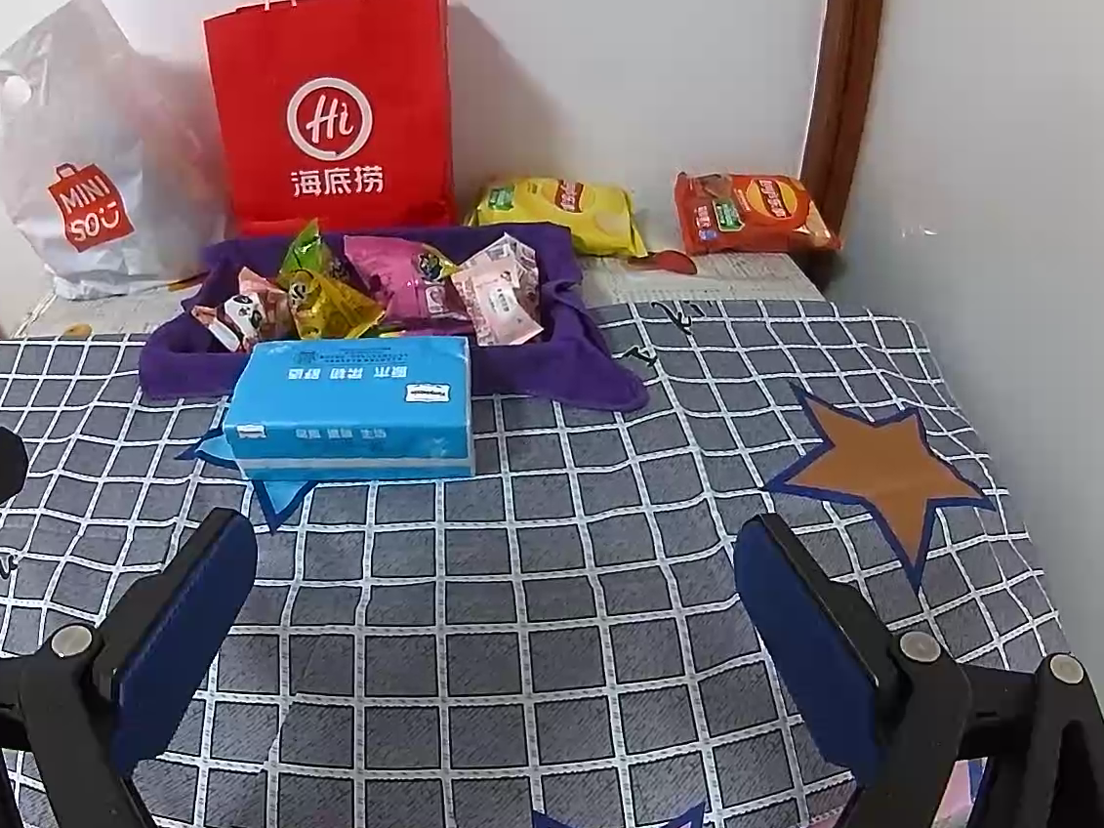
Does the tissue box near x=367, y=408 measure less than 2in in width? No
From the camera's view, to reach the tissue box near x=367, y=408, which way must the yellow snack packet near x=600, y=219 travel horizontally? left
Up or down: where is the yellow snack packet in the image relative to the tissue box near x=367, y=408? up
